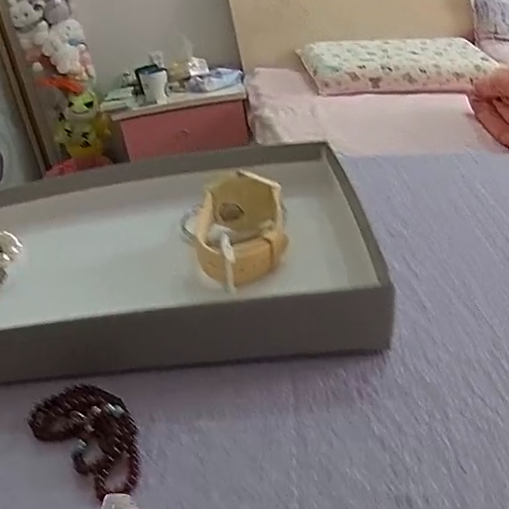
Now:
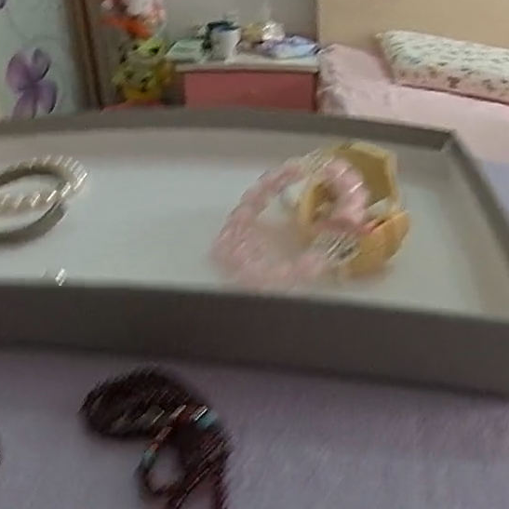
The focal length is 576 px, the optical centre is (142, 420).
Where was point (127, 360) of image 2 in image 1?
[61, 381]
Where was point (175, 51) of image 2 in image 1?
[108, 102]
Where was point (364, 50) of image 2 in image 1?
[287, 68]
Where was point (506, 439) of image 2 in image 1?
[370, 384]
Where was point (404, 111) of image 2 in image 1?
[330, 120]
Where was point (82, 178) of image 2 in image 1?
[16, 246]
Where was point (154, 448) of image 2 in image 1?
[83, 439]
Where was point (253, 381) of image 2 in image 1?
[158, 379]
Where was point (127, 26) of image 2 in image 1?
[60, 85]
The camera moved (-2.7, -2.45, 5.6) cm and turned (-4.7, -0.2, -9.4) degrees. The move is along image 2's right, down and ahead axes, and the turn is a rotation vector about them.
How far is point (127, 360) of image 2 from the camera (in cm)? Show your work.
Same point in image 1: (61, 381)
Lens distortion: small
Without the rotation = (61, 381) rotated by (4.7, 0.2, 9.4) degrees = (74, 321)
Parallax in x = 74 − 127 = -53 px
Pixels from centre = 74 − 142 = -68 px
Depth = (focal length × move right − pixels from centre × move ahead) / parallax = (576 × (-2.7) − (-68) × 5.6) / (-53) = (-1555.2 − (-380.8)) / (-53) = -1174.4 / (-53) = 22.2 cm
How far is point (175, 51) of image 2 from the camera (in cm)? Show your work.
Same point in image 1: (108, 102)
Lens distortion: too large to triangulate
Depth by eye ≈ 166.9 cm
